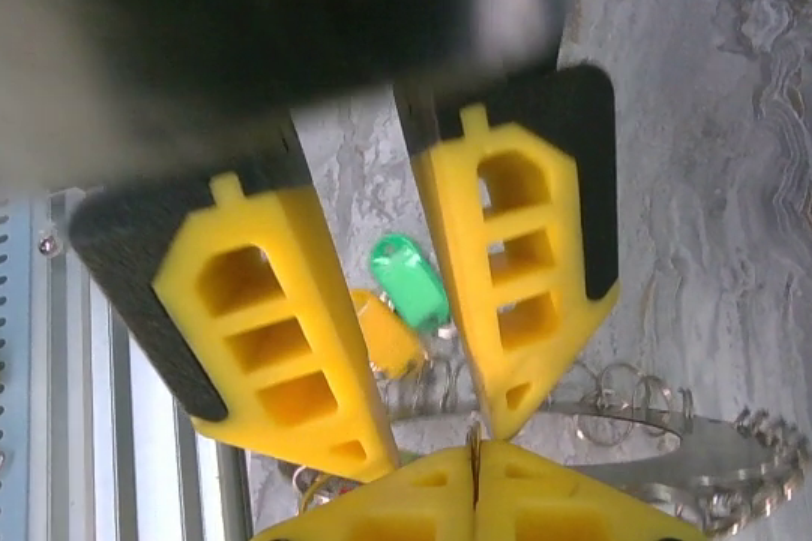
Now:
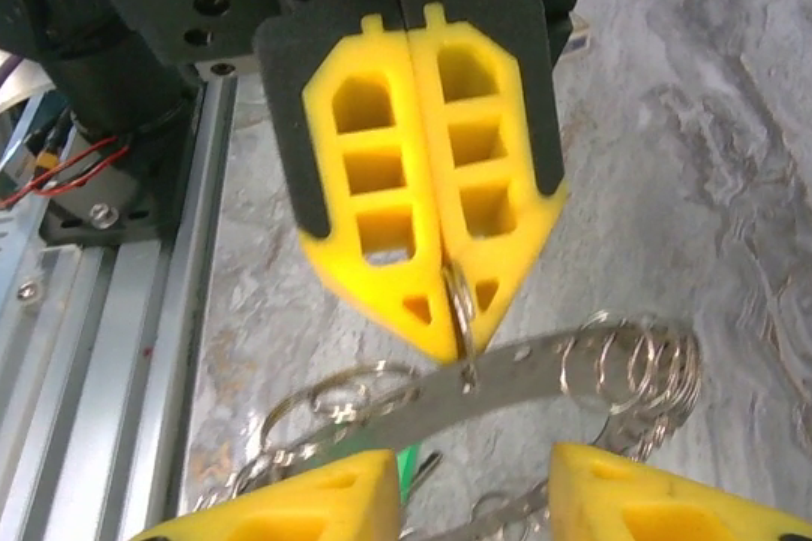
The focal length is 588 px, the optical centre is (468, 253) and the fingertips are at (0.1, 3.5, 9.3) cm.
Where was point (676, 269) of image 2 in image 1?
[708, 140]
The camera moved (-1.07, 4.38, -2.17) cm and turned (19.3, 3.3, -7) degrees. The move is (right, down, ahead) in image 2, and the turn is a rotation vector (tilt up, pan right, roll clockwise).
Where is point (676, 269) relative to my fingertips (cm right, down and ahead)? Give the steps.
Match in image 1: (708, 140)
Lens distortion: small
Corrected for the turn = (708, 140) rotated by (-19.3, -3.3, 7) degrees = (669, 367)
Disparity in y = 367 − 269 = 98 px
Pixels from centre = 367 − 253 = 114 px
Depth = (focal length × move down − pixels from centre × move ahead) ÷ disparity = (588 × 4.38 − 114 × (-2.17)) ÷ 98 = (2575.44 − (-247.38)) ÷ 98 = 2822.82 ÷ 98 = 28.8 cm
Right of the camera = (x − centre x) × depth ÷ focal length = (676 − 468) × 28.8 ÷ 588 = 10.2 cm
Down from the camera = (y − centre y) × depth ÷ focal length = (269 − 253) × 28.8 ÷ 588 = 0.8 cm
Offset = (right, down, depth) − fingertips = (10.2, 0.8, 28.8) − (0.1, 3.5, 9.3) = (10.1, -2.7, 19.5) cm
If I closed now, would that point be between the fingertips? no
